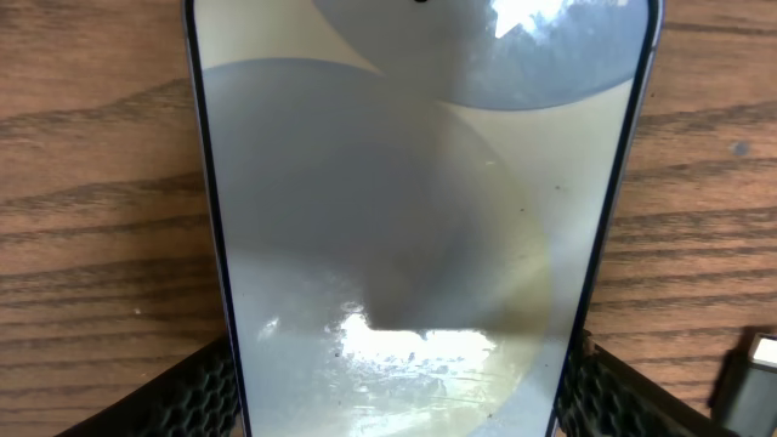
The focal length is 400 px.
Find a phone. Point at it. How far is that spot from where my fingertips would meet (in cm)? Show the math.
Where the fingertips would meet: pixel (385, 359), depth ≈ 9.5 cm
Phone: pixel (417, 123), depth ≈ 6.6 cm
Ahead = object depth − fingertip depth = 6.6 − 9.5 = -2.9 cm
Right of the fingertips ≈ 0.5 cm
Down from the fingertips ≈ -5.0 cm
Straight-line distance = √(ahead² + right² + down²) = √((-2.9)² + 0.5² + (-5.0)²) = 5.8 cm
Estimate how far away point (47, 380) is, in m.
0.10
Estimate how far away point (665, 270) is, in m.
0.09
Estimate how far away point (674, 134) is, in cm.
7.7
